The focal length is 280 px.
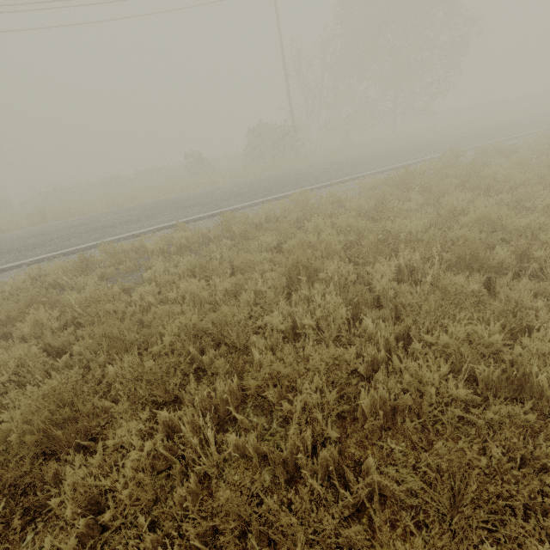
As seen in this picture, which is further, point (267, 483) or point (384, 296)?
point (384, 296)

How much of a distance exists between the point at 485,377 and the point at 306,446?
1654mm

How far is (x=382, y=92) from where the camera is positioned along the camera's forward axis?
2856cm

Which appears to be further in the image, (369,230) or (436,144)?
(436,144)

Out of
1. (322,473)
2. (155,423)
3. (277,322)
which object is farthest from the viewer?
(277,322)

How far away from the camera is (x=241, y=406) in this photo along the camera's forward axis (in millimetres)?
2809

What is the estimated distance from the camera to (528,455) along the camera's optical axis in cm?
183

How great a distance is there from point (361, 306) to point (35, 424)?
11.4 ft

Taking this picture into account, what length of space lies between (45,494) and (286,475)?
190 cm

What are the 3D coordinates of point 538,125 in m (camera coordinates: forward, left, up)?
(15.52, -14.87, 8.42)

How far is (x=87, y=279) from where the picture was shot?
5.77 meters

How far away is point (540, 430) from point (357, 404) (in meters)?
1.36

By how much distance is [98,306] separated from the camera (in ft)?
14.2

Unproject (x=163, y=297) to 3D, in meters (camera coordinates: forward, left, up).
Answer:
(4.71, 1.91, -0.39)

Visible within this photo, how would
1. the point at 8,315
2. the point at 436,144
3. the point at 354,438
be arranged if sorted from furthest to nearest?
1. the point at 436,144
2. the point at 8,315
3. the point at 354,438

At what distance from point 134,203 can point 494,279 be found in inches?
718

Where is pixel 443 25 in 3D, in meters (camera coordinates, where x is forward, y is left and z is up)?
(20.50, -12.59, 18.61)

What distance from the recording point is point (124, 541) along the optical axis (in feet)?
6.02

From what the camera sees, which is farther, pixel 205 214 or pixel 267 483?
pixel 205 214

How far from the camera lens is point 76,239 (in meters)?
9.44
